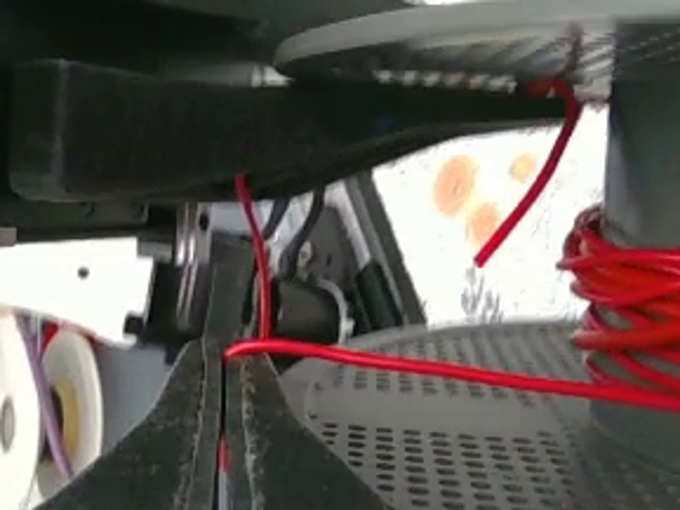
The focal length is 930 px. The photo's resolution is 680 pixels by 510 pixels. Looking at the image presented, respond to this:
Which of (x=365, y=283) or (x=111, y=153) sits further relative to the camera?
(x=365, y=283)

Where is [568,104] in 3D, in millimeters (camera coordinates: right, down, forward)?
(46, -31, 193)

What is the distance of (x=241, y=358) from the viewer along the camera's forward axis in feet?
0.429

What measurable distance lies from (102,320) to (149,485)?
424 mm

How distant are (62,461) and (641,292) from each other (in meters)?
0.800

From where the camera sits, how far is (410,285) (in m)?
0.562

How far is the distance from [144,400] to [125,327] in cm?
36.6

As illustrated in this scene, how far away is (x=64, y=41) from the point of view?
6.00 inches

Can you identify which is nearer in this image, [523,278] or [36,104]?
[36,104]

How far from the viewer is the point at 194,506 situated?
0.081m

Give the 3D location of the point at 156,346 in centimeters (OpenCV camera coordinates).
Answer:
(-10.3, 5.1, 50.9)

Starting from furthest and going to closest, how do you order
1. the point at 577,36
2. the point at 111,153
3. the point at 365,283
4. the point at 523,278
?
the point at 365,283 → the point at 523,278 → the point at 111,153 → the point at 577,36

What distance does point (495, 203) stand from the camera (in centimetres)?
51.5

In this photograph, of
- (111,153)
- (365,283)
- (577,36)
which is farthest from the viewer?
(365,283)

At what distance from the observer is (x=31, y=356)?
0.877 metres

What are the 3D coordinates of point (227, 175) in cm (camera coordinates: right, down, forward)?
(-2.1, -1.4, 16.5)

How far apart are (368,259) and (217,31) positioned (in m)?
0.439

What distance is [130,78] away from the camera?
0.148 m

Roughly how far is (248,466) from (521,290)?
0.405 meters

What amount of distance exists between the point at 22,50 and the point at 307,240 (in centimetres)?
51.0

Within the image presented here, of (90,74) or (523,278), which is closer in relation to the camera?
(90,74)

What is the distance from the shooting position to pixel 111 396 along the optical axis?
91.1 cm

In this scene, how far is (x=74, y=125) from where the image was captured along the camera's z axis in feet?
0.461
